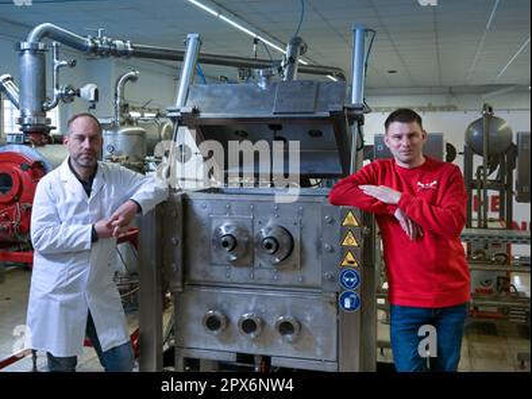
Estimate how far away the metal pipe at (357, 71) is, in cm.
218.2
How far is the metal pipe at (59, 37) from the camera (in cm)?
329.5
